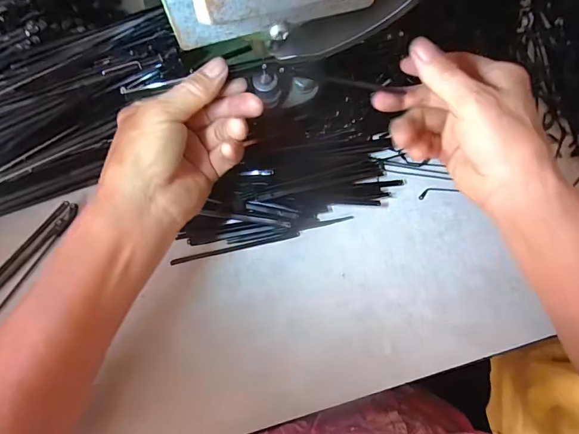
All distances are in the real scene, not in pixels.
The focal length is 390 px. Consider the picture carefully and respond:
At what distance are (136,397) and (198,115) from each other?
205 millimetres

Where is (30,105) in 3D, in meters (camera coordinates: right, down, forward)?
(-0.191, -0.082, 0.284)

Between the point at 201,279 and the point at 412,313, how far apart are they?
0.532ft

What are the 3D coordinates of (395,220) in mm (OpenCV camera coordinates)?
(84, 3, 306)

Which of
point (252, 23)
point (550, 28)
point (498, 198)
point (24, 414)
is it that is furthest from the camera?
point (550, 28)

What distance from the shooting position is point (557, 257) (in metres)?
0.230

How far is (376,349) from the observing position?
0.287 meters

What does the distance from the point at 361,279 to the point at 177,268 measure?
0.141 meters

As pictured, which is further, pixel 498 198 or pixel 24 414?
pixel 498 198

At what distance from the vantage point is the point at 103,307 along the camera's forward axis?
0.216 meters

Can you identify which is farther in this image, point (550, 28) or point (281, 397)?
point (550, 28)

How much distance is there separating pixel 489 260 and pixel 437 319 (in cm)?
5.9

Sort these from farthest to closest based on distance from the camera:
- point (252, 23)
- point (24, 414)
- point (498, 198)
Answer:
1. point (498, 198)
2. point (24, 414)
3. point (252, 23)

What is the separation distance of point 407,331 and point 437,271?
5.1 cm

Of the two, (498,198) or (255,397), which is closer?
(498,198)

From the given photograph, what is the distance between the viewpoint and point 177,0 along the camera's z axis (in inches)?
5.72

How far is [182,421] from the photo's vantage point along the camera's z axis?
277mm

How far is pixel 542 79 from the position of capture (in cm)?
32.6

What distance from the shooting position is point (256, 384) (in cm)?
28.5

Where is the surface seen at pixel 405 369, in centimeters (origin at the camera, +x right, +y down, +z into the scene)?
(8.5, 11.2, 28.3)

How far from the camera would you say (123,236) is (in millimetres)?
210

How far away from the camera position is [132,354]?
0.284m

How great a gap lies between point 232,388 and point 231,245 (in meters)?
0.105
